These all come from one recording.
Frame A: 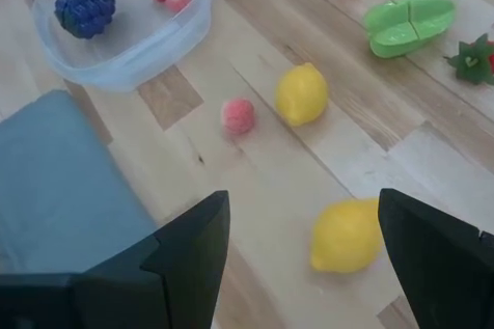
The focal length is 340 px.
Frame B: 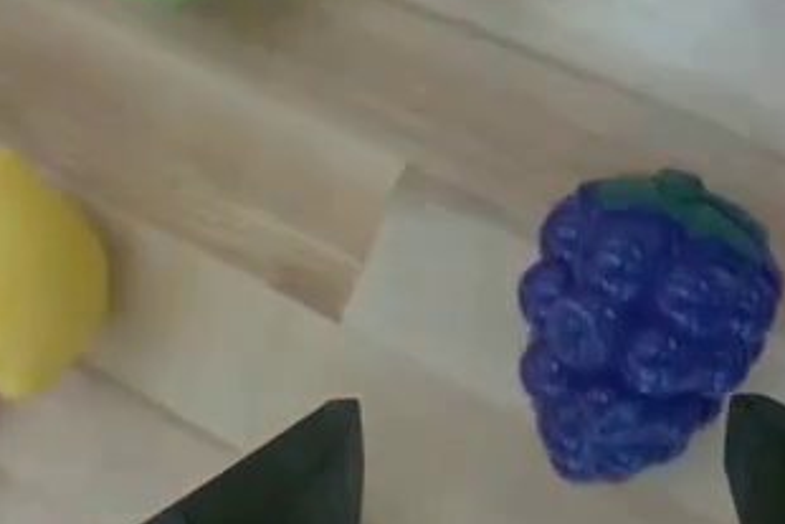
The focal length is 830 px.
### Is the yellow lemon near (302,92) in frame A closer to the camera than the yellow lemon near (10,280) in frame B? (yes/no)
No

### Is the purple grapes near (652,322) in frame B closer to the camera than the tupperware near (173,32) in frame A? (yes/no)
Yes

